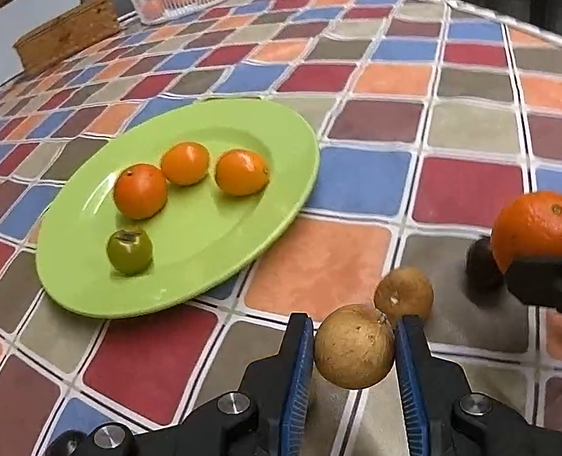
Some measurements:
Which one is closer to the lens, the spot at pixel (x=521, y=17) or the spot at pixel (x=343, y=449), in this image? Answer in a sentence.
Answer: Between the spot at pixel (x=521, y=17) and the spot at pixel (x=343, y=449), the lens is nearest to the spot at pixel (x=343, y=449).
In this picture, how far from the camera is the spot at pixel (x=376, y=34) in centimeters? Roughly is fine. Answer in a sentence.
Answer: Looking through the camera, the spot at pixel (x=376, y=34) is about 45 centimeters away.
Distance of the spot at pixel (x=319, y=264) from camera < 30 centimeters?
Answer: Yep.
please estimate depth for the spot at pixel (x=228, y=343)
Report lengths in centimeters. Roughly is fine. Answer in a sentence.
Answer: The camera sees the spot at pixel (x=228, y=343) at a depth of 20 centimeters.
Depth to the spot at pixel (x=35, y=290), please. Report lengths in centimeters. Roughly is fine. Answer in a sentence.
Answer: Looking through the camera, the spot at pixel (x=35, y=290) is about 27 centimeters away.
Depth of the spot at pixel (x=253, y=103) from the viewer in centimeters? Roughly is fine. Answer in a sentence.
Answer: Measured from the camera, the spot at pixel (x=253, y=103) is 33 centimeters away.
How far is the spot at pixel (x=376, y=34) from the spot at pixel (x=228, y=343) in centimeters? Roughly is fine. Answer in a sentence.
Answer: From the spot at pixel (x=376, y=34) to the spot at pixel (x=228, y=343) it is 41 centimeters.
